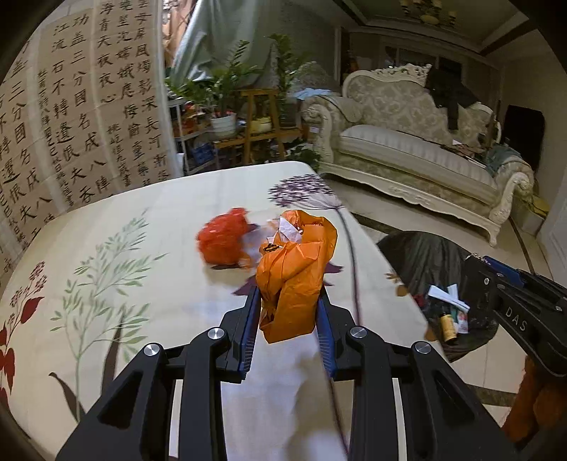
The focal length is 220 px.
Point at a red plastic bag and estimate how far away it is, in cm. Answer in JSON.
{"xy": [219, 240], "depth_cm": 21.3}
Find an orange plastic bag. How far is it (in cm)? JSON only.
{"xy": [290, 271], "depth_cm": 10.9}
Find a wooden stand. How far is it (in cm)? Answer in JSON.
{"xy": [278, 133], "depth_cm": 119.8}
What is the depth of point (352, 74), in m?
1.691
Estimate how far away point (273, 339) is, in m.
0.117
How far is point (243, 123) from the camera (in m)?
1.159
